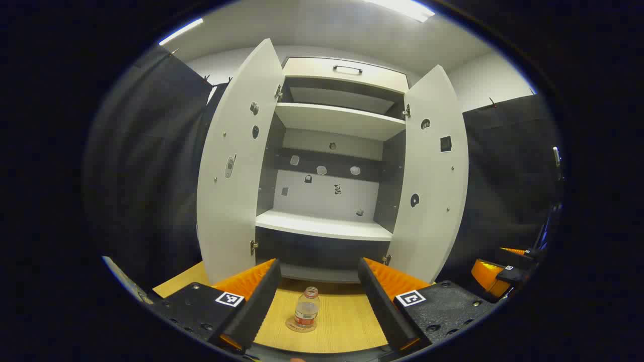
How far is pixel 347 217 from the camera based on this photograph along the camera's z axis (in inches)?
30.14

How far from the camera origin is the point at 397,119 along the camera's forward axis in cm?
49.3

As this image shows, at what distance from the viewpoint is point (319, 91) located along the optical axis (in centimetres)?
60.3

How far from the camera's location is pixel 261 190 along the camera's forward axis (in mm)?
547

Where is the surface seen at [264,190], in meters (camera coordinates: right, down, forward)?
(-0.217, 0.034, 0.587)

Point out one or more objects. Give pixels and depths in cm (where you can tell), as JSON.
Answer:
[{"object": "wooden table", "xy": [347, 322]}, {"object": "white shelf", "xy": [324, 224], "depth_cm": 58.3}, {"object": "white cabinet", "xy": [332, 166], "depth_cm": 76.8}, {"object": "small clear bottle", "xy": [307, 314]}]

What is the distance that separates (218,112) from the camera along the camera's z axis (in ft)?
0.737

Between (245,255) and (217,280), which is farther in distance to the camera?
(245,255)

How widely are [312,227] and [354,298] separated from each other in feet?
1.561

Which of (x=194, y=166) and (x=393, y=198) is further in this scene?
(x=194, y=166)

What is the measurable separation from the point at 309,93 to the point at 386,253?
0.817 m

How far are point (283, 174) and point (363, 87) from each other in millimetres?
573

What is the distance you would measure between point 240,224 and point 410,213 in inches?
18.71

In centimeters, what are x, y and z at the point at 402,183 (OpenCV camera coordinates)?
(28.3, 0.3, 51.2)

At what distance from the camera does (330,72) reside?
478 mm

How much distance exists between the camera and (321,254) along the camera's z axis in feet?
2.218

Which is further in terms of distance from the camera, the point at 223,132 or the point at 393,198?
the point at 393,198

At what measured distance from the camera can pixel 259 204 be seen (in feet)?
1.784
